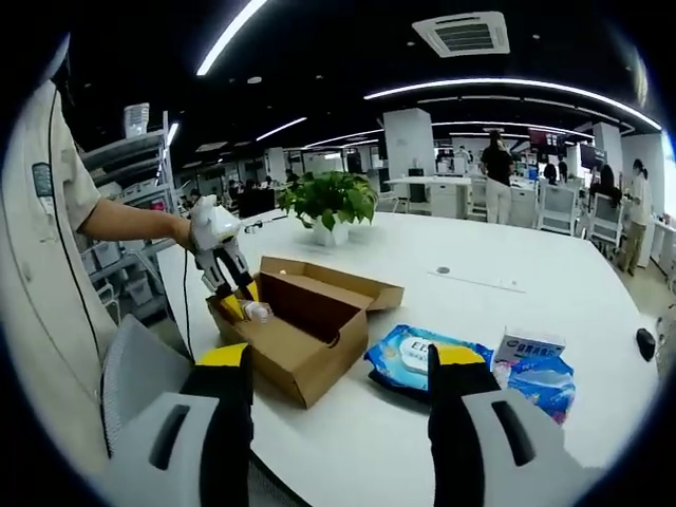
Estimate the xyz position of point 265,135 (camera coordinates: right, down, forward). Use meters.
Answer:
(-1.980, -3.072, 5.231)

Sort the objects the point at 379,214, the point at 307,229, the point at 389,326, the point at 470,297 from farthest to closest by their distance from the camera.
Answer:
the point at 379,214 > the point at 307,229 > the point at 470,297 > the point at 389,326

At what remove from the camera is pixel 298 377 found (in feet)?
0.755

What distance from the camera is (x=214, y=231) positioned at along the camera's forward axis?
0.947ft

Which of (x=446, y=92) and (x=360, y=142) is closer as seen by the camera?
(x=446, y=92)

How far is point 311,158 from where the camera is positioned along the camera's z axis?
5689mm

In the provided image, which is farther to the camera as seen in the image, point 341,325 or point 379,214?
point 379,214

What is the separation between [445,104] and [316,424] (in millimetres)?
6271

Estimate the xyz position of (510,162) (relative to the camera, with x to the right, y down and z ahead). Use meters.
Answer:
(1.977, -1.006, 1.852)

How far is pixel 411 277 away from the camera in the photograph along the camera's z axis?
22.51 inches

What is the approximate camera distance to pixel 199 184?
5.344 meters

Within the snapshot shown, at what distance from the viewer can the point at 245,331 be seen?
0.431 m

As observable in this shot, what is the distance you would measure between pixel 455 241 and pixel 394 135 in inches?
213.69

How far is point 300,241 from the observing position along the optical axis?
983mm

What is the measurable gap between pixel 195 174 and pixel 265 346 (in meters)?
6.727

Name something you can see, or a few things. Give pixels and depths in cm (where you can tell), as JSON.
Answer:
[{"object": "blue wipes pack", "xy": [423, 357]}, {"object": "potted plant", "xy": [333, 201], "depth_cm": 77.3}, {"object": "bottle", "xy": [255, 310], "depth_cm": 33.1}, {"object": "small white box", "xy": [530, 344]}]

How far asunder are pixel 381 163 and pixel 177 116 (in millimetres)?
5035

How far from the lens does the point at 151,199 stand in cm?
201.1
